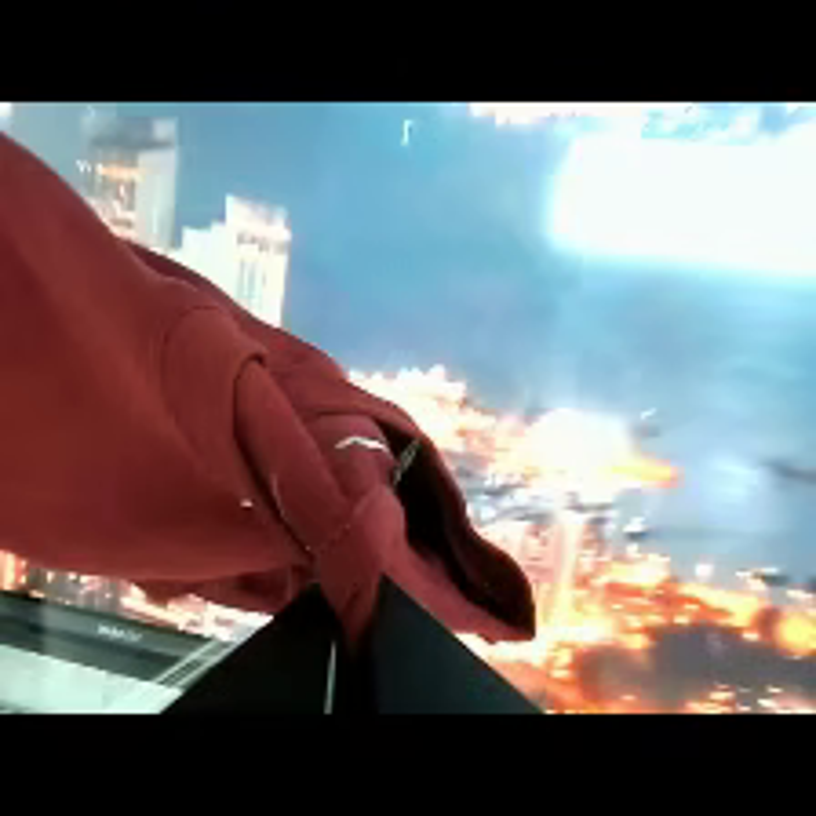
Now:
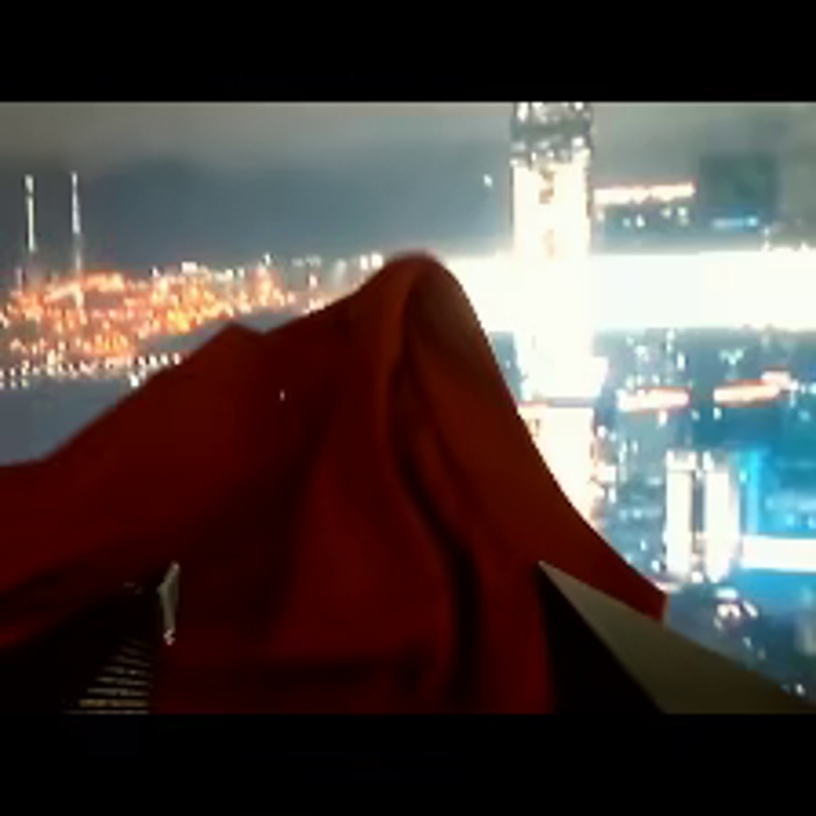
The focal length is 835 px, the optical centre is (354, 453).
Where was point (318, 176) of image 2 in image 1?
out of view
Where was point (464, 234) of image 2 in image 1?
out of view
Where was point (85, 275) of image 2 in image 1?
out of view
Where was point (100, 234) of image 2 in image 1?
out of view
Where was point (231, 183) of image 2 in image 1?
out of view
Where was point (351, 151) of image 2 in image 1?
out of view
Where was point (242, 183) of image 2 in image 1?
out of view
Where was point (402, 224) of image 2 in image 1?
out of view
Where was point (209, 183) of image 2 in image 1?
out of view
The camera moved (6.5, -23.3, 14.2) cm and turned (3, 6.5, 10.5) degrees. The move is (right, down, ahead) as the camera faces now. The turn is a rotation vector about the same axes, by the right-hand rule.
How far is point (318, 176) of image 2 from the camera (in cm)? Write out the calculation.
Match in image 1: out of view, so can't triangulate
Depth ≈ 31.9 cm
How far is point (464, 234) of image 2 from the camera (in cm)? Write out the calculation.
Match in image 1: out of view, so can't triangulate
Depth ≈ 31.2 cm
